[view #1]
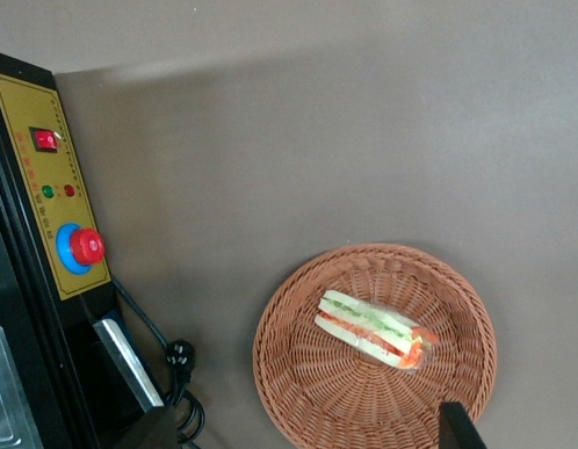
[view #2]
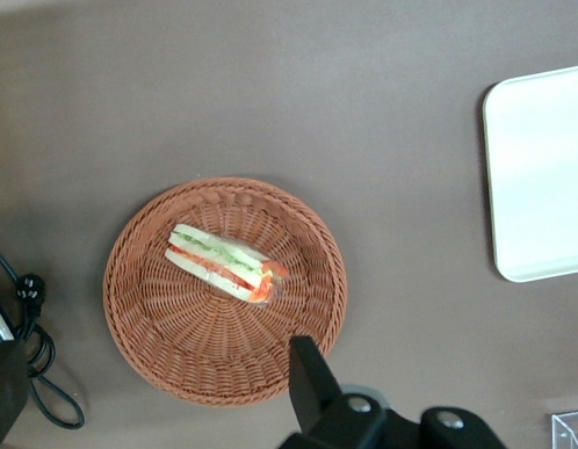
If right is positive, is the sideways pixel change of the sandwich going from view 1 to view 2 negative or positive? negative
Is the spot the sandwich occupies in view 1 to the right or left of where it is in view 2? right
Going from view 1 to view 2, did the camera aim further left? no
